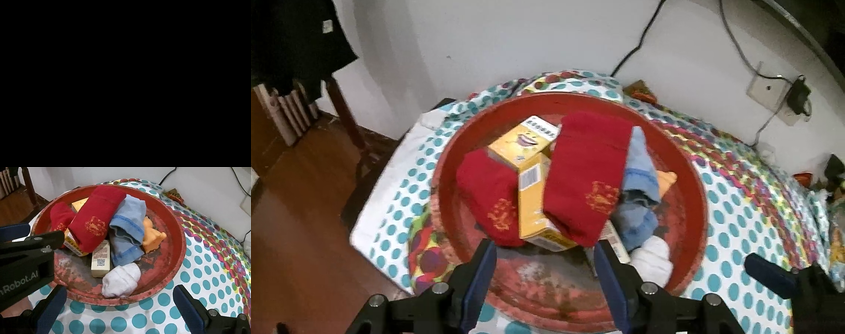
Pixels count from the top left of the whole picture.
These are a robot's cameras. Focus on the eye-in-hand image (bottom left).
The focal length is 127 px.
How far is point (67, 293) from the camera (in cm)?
15.6
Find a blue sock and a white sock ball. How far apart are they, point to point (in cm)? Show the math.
Blue sock: at (129, 231), depth: about 18.9 cm
White sock ball: at (121, 281), depth: about 17.6 cm
Difference across the image: about 7.4 cm
Depth difference = 18.9 - 17.6 = 1.3 cm
Total distance = sqrt(difference across the image^2 + depth difference^2) = sqrt(7.4^2 + 1.3^2) = 7.5 cm
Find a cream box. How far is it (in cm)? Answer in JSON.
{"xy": [100, 261], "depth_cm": 20.2}
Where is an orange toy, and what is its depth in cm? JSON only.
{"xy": [153, 236], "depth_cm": 22.2}
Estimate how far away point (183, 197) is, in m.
0.397
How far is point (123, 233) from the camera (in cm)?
20.3
